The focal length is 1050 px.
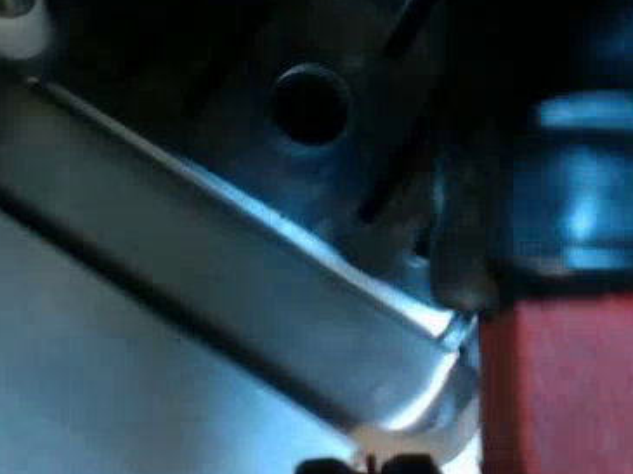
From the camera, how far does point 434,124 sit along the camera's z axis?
24.9 centimetres

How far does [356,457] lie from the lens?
23.5cm

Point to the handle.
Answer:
[609, 389]

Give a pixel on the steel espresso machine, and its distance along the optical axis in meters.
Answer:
[77, 335], 0.232 meters

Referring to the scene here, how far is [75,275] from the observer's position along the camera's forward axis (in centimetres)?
23.5

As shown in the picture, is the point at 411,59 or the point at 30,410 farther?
the point at 411,59

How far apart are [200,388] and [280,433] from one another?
2.0 centimetres

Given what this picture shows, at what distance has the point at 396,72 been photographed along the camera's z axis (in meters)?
0.252

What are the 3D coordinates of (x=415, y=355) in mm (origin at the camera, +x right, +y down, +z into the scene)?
(22, 27, 237)

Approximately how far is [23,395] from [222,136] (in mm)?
73

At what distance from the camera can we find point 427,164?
9.71 inches

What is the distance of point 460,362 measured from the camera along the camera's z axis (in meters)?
0.239

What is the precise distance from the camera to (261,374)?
0.236 metres

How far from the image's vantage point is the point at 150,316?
0.770 ft

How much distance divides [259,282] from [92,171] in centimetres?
4.5

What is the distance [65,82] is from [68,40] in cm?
1.0

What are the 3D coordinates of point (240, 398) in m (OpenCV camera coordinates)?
(-0.017, 0.036, 0.233)
